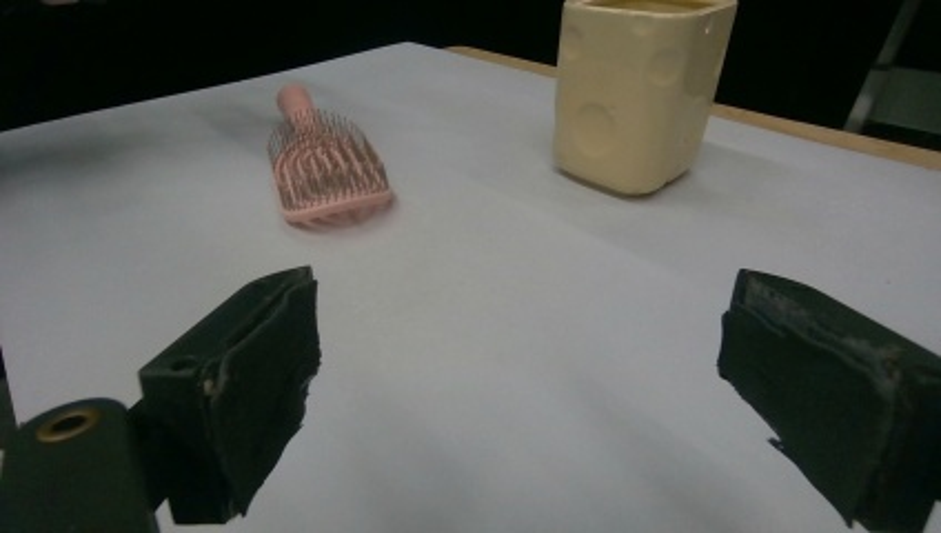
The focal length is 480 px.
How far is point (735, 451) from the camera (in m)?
0.17
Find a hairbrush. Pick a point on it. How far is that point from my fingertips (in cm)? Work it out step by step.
Where the fingertips would meet: pixel (507, 294), depth ≈ 11.2 cm
Hairbrush: pixel (325, 167), depth ≈ 32.0 cm
Forward = object depth − fingertip depth = 32.0 − 11.2 = 20.8 cm
Right of the fingertips ≈ -10.5 cm
Down from the fingertips ≈ -7.2 cm
Total distance = √(forward² + right² + down²) = √(20.8² + (-10.5)² + (-7.2)²) = 24.4 cm
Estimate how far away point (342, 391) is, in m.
0.20
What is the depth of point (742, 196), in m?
0.31
